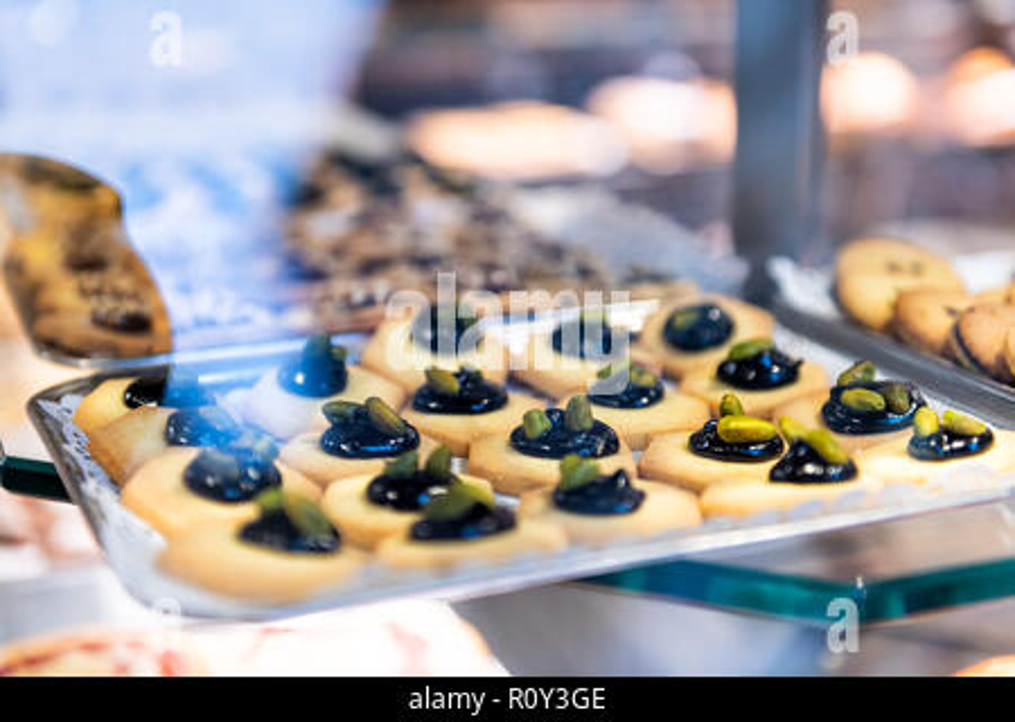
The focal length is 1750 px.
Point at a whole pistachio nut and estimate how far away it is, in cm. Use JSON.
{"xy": [745, 429], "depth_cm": 53.5}
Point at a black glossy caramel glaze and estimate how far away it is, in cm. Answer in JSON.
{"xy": [567, 438], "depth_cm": 53.8}
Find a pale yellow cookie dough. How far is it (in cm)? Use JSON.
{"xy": [256, 567], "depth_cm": 46.0}
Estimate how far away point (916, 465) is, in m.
0.52
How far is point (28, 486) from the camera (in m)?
0.53
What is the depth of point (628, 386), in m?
0.59
